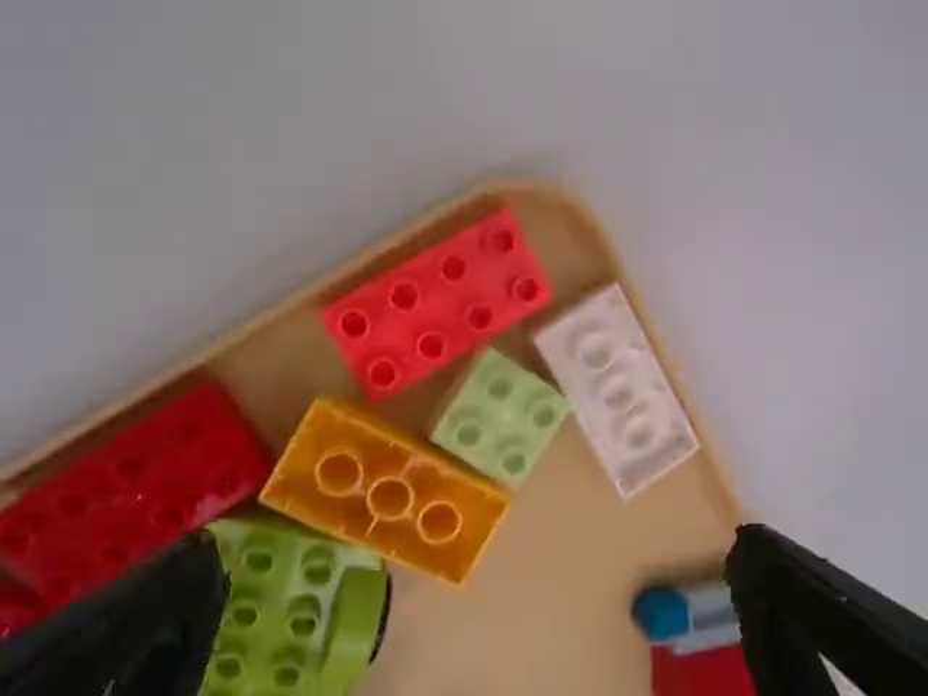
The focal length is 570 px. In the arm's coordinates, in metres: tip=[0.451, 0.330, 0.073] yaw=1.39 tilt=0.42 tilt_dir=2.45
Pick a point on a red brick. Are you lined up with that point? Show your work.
Red brick: at (437, 303)
Going straight down, the gripper lands at: (427, 454)
Gap right in the picture: about 0.004 m
Gap up in the picture: about 0.042 m
Picture right, in the arm's axes = (cos(yaw), sin(yaw)) = (cos(1.39), sin(1.39)) = (0.180, 0.984)
Picture up, in the arm's axes = (-sin(yaw), cos(yaw)) = (-0.984, 0.180)
Move = gap right * picture right + gap up * picture up = 0.004 * (0.180, 0.984) + 0.042 * (-0.984, 0.180) = (-0.041, 0.011) m
New position = tip + move = (0.451, 0.330) + (-0.041, 0.011) = (0.410, 0.341) m
Length of the move = sqrt((-0.041)^2 + 0.011^2) = 0.042 m
Lined up (within 0.02 m)? 0.042 >= 0.02, so no
